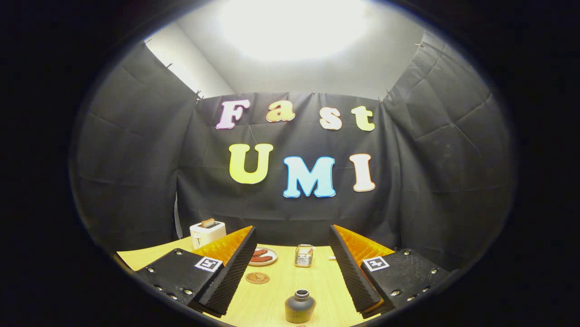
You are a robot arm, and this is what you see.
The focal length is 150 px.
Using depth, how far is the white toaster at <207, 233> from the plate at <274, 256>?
Roughly 34.5 cm.

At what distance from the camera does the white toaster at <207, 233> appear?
Roughly 55.0 cm.

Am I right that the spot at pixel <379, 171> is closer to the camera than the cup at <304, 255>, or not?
No.

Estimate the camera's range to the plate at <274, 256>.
Roughly 59.8 cm.

